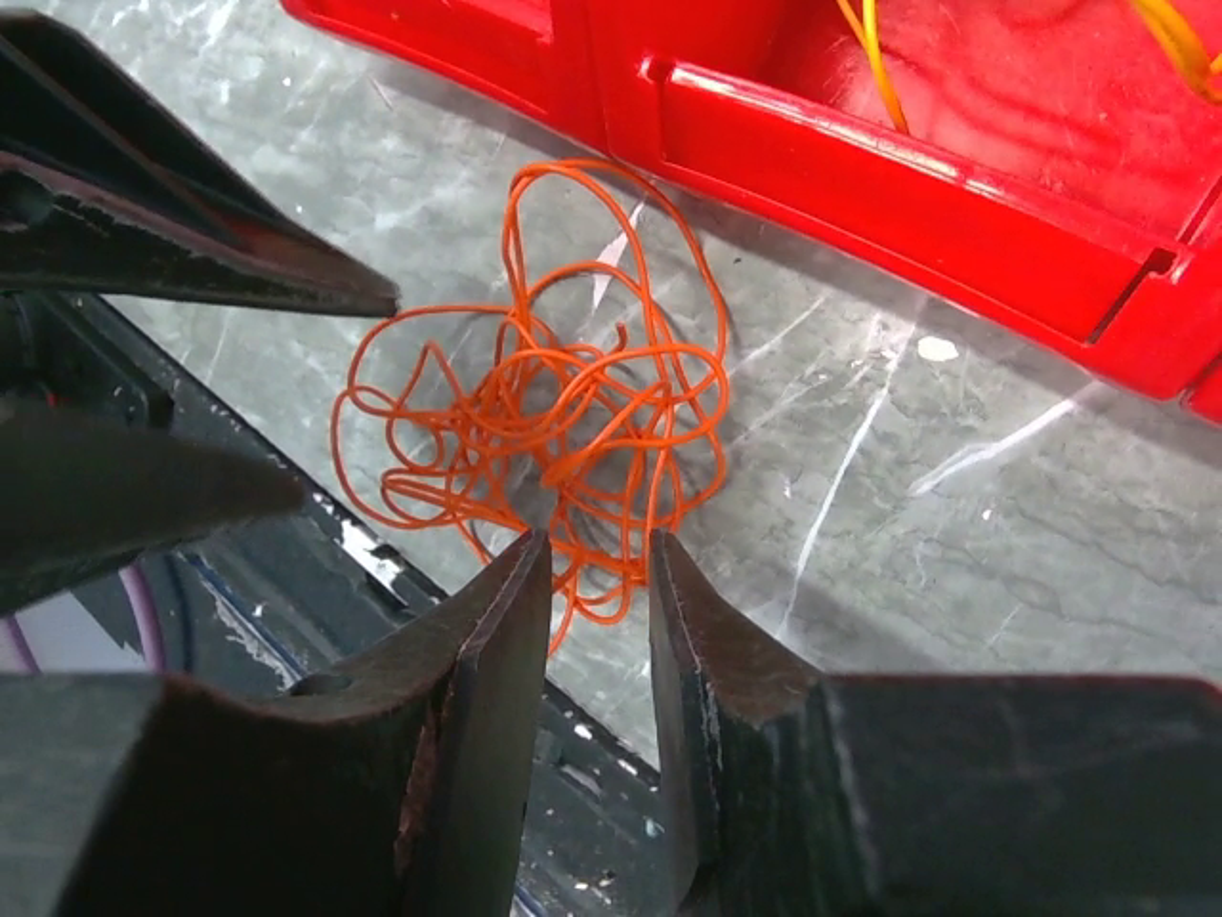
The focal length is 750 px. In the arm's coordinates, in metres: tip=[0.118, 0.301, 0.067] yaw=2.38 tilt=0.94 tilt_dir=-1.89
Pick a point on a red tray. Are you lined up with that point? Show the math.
Red tray: at (1045, 199)
Where the gripper would land if lowered straight down: (711, 516)
Offset right in the picture ≈ 0.076 m
Offset up in the picture ≈ 0.060 m
Picture right, in the arm's axes = (cos(yaw), sin(yaw)) = (cos(2.38), sin(2.38)) = (-0.724, 0.690)
Picture up, in the arm's axes = (-sin(yaw), cos(yaw)) = (-0.690, -0.724)
Move = offset right · picture right + offset up · picture up = 0.076 · (-0.724, 0.690) + 0.060 · (-0.690, -0.724) = (-0.096, 0.009) m
New position = tip + move = (0.118, 0.301) + (-0.096, 0.009) = (0.022, 0.310) m
Distance to move = √((-0.096)² + 0.009²) = 0.096 m
Lined up (within 0.02 m)? 0.096 ≥ 0.02, so no
